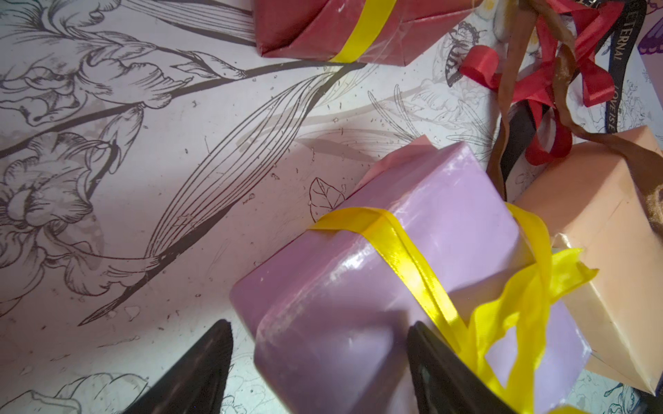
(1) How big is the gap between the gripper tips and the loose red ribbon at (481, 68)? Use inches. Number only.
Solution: 10.2
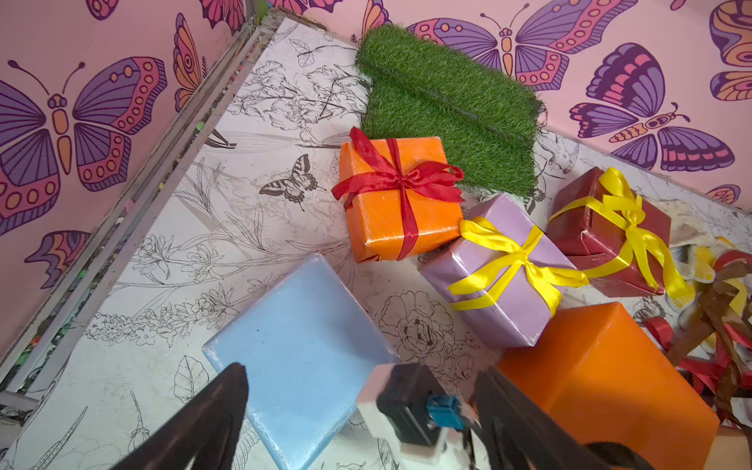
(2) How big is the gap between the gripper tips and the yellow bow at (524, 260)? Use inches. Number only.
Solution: 11.4
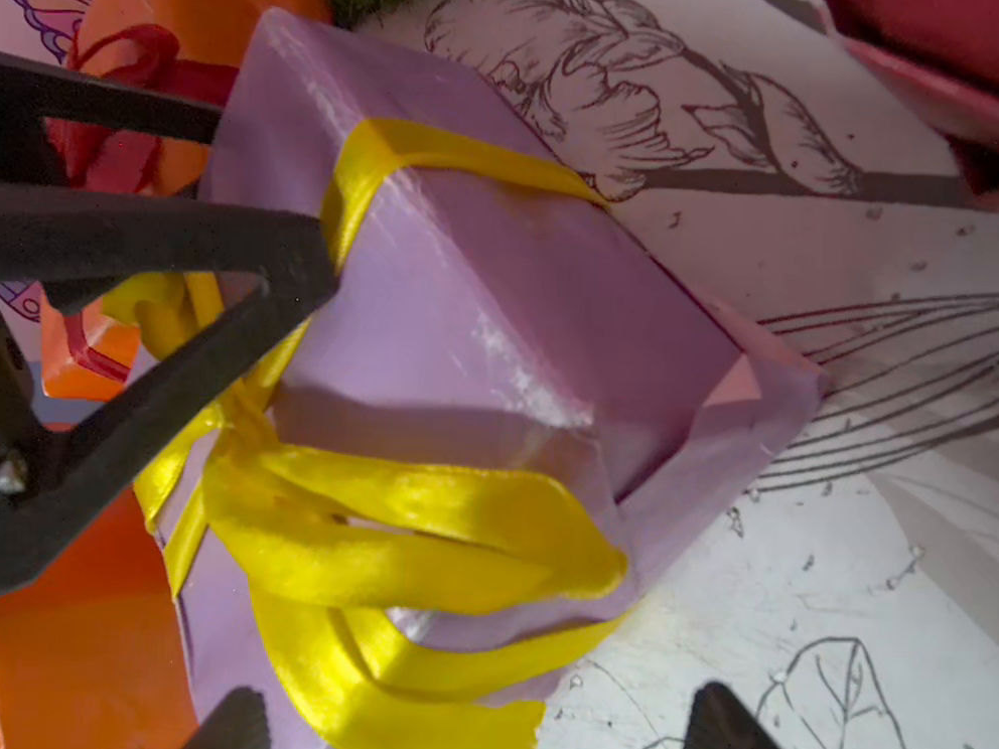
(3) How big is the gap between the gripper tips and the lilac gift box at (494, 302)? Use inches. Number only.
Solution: 2.3
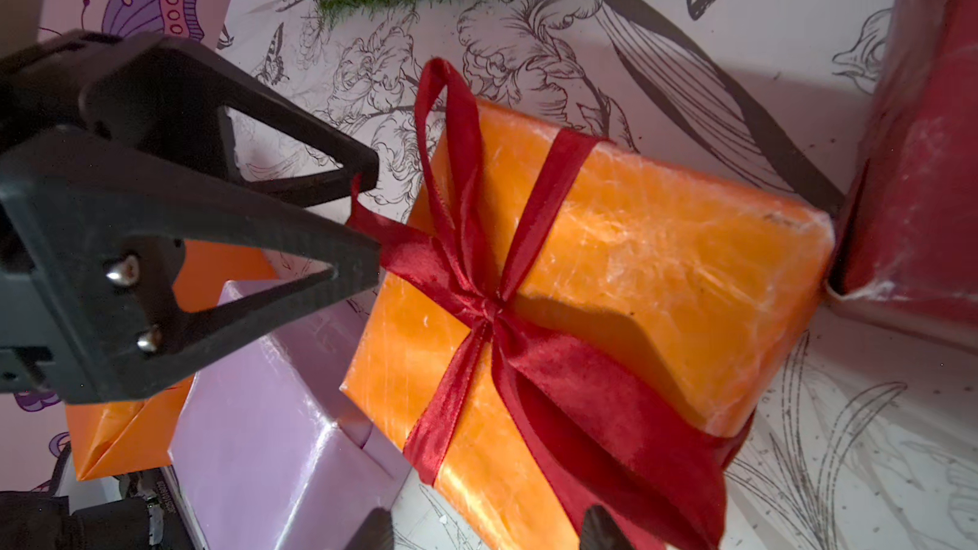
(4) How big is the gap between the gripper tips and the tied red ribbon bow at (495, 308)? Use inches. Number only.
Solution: 2.5
